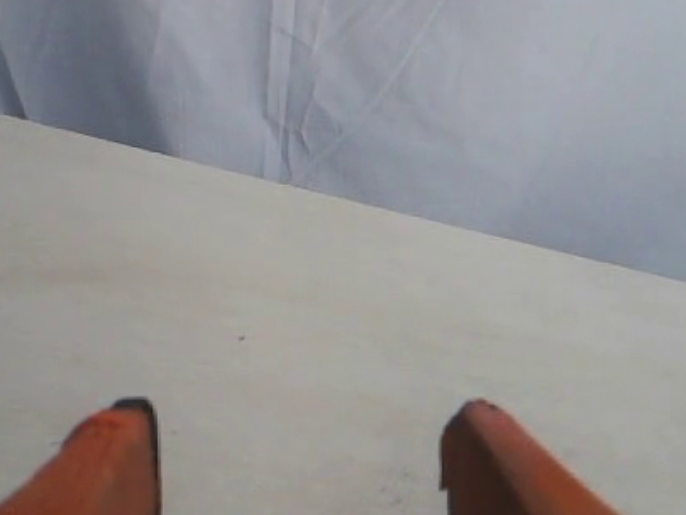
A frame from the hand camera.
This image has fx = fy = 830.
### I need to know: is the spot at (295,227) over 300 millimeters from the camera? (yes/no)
Yes

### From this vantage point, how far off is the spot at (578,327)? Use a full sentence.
The distance from the camera to the spot at (578,327) is 643 millimeters.

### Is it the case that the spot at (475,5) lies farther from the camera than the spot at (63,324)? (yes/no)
Yes

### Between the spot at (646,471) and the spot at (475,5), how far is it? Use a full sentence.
The distance separating the spot at (475,5) and the spot at (646,471) is roughly 452 millimeters.

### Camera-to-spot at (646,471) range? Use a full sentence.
Along the camera's viewing axis, the spot at (646,471) is 506 millimeters out.

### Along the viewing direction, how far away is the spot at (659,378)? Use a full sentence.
The spot at (659,378) has a depth from the camera of 614 millimeters.

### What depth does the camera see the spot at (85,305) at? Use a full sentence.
The distance between the lens and the spot at (85,305) is 466 millimeters.

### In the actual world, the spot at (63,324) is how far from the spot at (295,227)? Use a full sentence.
A straight line from the spot at (63,324) to the spot at (295,227) would be 231 millimeters long.

